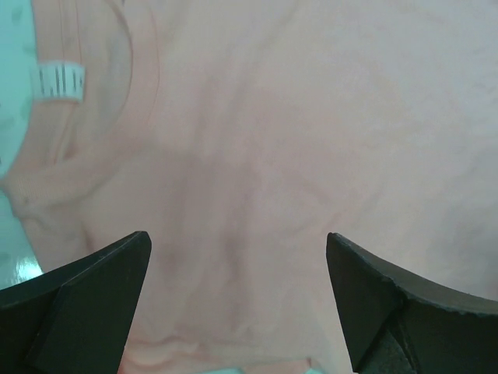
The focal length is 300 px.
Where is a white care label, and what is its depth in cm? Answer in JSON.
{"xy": [56, 79], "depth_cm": 21.6}
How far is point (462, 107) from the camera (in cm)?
34.8
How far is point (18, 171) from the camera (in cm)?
20.7
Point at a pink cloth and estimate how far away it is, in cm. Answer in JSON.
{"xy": [241, 130], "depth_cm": 25.9}
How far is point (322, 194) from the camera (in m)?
0.28
